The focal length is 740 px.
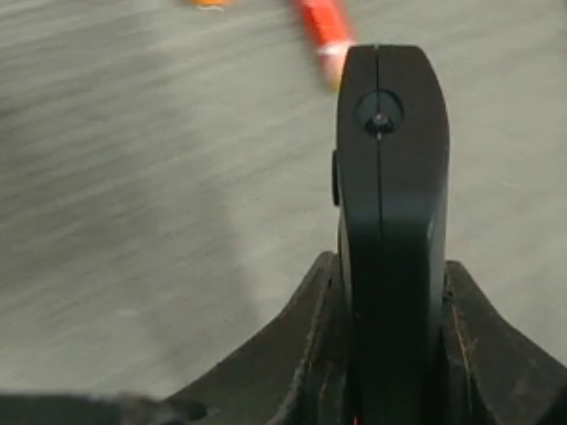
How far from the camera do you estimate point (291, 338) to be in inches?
3.87

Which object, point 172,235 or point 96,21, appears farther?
point 172,235

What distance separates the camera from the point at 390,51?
9.4 cm

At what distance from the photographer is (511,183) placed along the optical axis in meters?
0.26

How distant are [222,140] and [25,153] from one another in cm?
4.9

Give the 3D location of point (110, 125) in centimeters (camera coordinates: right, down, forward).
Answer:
(-4.2, -2.2, 19.0)

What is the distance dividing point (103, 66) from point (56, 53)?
0.036 ft

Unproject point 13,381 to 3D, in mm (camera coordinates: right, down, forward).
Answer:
(-64, 41, 192)

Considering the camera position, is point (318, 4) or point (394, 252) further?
point (318, 4)

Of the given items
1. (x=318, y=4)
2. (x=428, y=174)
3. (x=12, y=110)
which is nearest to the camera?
(x=428, y=174)

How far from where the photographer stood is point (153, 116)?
0.20 meters

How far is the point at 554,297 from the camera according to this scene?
29.0 centimetres

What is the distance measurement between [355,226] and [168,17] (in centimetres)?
12.4

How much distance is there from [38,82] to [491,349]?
5.16 inches

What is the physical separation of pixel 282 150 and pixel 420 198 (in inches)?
5.23

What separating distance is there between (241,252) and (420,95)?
0.13m

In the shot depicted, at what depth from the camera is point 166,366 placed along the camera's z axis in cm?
21.1

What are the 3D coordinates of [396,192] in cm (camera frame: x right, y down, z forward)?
(1.3, -0.2, 8.5)

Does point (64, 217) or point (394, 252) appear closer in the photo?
point (394, 252)

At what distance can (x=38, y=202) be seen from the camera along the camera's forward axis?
18.6 cm

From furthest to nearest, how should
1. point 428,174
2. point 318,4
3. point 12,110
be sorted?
point 318,4
point 12,110
point 428,174

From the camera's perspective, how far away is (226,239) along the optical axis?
0.21m

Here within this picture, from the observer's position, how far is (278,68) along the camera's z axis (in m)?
0.21
